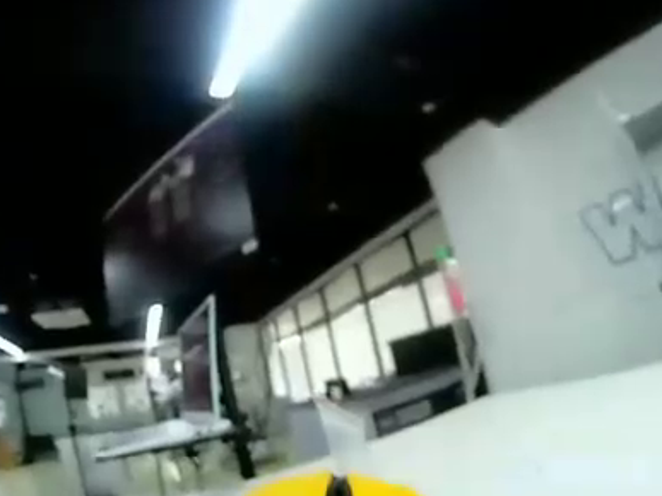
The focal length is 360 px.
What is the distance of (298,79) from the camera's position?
233.8 cm

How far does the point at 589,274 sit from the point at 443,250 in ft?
6.111

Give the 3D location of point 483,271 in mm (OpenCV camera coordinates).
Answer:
(1215, 155, 2727)

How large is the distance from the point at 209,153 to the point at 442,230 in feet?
11.461

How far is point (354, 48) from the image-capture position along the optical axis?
217.9cm

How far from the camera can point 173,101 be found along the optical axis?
7.134ft

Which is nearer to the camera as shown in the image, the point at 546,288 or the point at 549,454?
the point at 549,454

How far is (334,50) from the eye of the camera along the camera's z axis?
2.170 metres

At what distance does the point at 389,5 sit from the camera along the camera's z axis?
1.889 meters

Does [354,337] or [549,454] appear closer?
[549,454]

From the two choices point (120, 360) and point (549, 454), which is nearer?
point (549, 454)

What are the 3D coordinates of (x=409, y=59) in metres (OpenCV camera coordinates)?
(0.547, -1.368, 2.303)

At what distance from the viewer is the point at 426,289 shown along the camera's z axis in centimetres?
400.6

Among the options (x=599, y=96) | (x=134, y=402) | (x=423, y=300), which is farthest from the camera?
(x=134, y=402)

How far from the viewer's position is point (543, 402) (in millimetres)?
697

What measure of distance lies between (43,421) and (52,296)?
6.765 ft

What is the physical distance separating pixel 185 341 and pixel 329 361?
4507 mm

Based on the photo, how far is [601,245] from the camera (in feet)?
6.655

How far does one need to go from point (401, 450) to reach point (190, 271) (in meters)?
0.573

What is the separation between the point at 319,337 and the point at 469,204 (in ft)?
10.649

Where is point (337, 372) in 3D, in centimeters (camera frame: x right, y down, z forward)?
(10.1, 176.6, 497.3)

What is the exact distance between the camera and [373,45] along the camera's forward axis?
217.1cm

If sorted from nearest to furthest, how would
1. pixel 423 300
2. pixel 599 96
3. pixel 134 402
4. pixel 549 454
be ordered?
pixel 549 454
pixel 599 96
pixel 423 300
pixel 134 402
